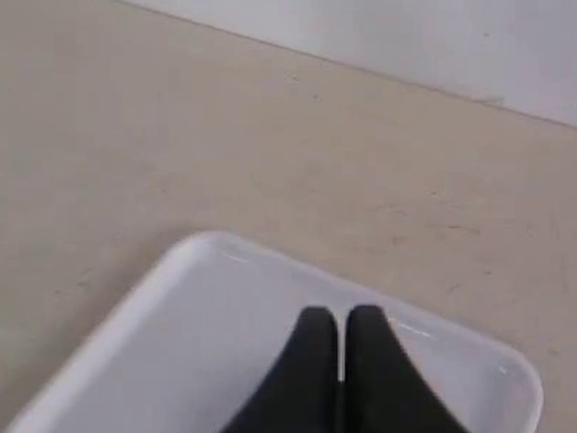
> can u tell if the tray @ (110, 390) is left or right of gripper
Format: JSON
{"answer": "left"}
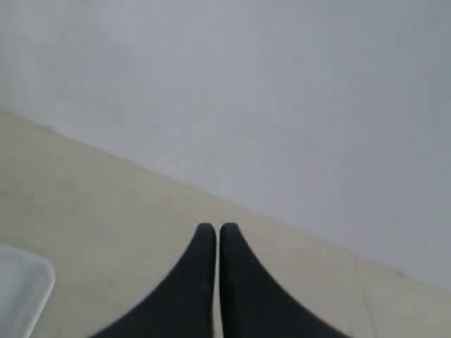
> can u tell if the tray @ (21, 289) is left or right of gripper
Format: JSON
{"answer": "left"}
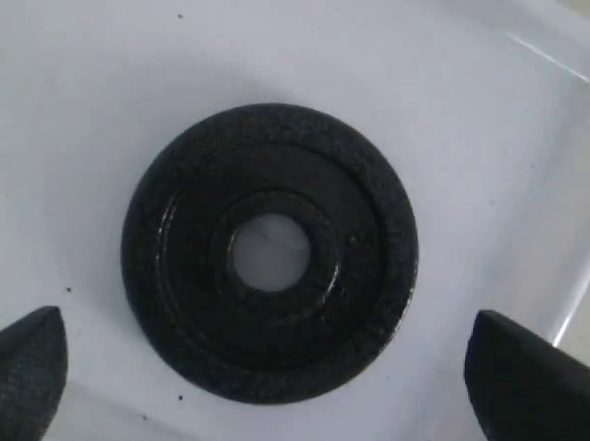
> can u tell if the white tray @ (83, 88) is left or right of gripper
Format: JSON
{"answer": "left"}
